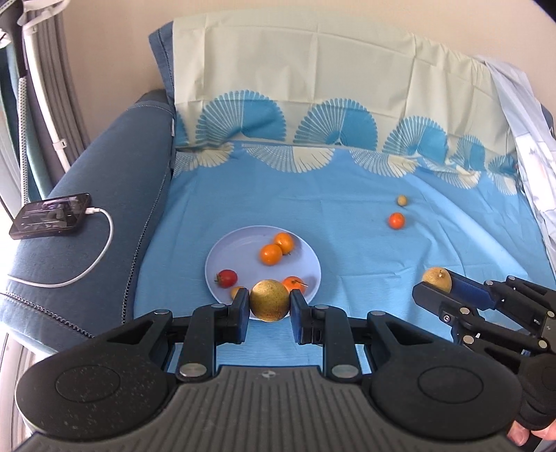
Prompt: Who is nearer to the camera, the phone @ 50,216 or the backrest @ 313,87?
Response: the phone

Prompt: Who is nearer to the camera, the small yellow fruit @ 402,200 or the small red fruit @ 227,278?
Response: the small red fruit

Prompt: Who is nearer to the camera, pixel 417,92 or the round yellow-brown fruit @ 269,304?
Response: the round yellow-brown fruit @ 269,304

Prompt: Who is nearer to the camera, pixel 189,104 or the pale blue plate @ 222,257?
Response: the pale blue plate @ 222,257

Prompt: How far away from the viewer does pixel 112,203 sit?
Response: That's 35.4 cm.

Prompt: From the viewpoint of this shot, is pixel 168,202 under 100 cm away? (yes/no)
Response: yes

